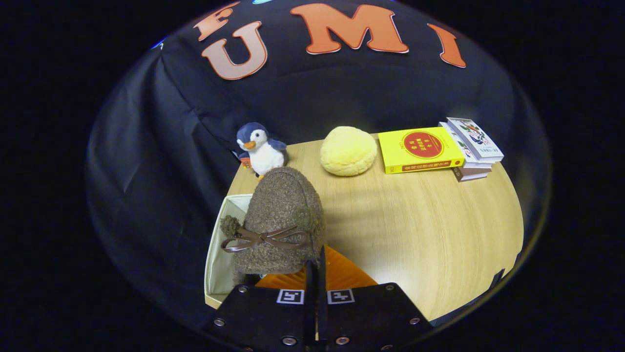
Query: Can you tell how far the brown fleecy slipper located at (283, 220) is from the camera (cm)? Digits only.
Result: 13.0
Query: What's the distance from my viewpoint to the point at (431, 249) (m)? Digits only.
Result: 0.277
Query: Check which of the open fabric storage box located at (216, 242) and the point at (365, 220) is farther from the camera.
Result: point at (365, 220)
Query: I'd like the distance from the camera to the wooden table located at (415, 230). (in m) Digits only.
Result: 0.324
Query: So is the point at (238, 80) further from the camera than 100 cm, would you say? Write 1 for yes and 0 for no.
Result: 0
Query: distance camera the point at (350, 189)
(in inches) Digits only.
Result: 17.6
